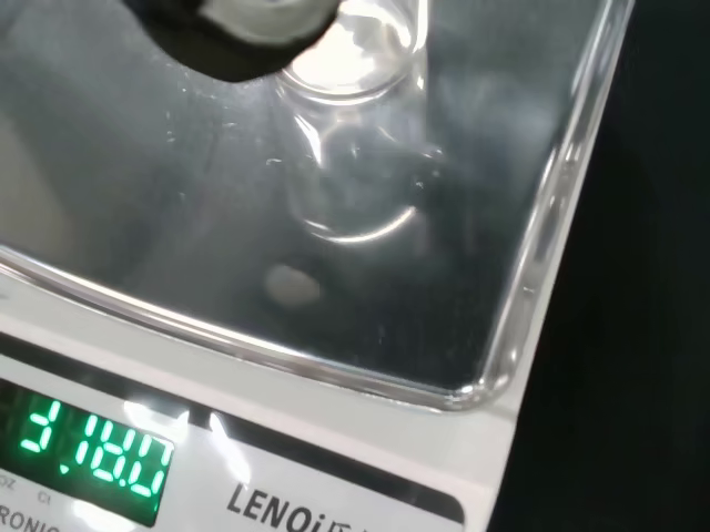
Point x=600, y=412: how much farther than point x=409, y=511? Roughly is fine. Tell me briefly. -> About 5 centimeters.
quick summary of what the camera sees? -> A close, tilted view of a white electronic scale with a shiny metal tray, a lit green digital display, and a blurry dark object at the top edge.
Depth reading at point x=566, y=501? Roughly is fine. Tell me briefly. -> 21 centimeters from the camera.
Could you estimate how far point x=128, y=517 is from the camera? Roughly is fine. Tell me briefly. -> 18 centimeters or so.
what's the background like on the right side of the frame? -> plain, very dark, nearly black
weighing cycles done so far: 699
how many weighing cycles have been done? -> 699 weighing cycles have been done so far.
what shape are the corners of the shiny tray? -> rounded
